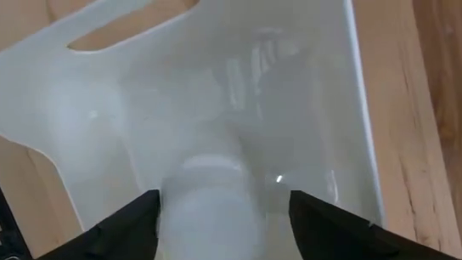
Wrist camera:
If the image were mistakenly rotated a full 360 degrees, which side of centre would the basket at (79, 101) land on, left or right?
left
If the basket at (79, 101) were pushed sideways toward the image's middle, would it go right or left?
right
